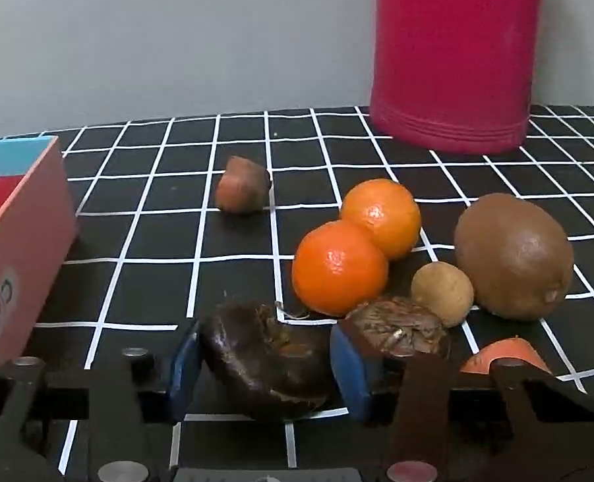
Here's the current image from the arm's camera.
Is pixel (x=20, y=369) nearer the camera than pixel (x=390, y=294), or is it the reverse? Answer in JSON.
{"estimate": "pixel (x=20, y=369)"}
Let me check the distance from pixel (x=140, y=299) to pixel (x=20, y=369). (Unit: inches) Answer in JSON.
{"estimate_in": 5.1}
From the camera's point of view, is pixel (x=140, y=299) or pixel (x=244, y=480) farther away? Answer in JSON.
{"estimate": "pixel (x=140, y=299)"}
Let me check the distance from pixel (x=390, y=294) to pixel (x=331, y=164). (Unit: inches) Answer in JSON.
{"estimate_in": 5.1}
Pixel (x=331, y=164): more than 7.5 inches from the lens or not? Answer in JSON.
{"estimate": true}
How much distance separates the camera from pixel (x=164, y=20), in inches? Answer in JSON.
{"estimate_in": 14.9}
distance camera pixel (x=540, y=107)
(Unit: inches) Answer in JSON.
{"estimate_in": 16.7}
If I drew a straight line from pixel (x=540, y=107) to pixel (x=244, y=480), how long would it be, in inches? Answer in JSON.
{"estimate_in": 18.3}
